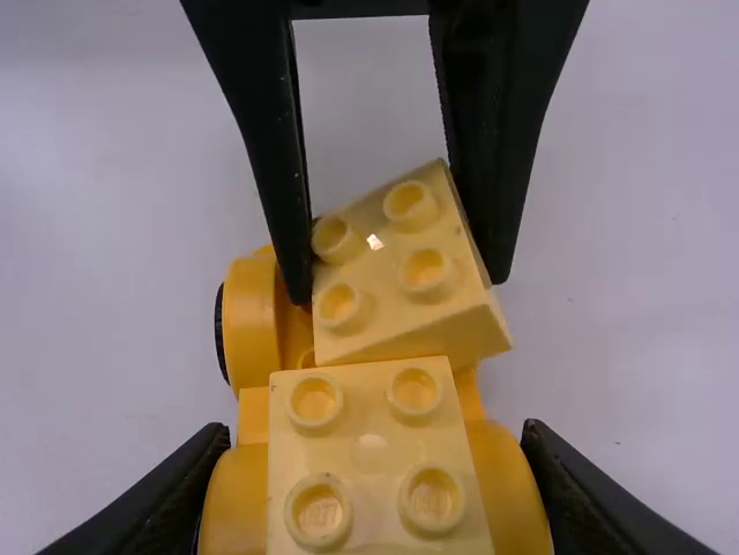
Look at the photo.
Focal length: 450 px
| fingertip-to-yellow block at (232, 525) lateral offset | 2.1 centimetres to the left. |
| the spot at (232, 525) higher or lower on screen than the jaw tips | Lower. |
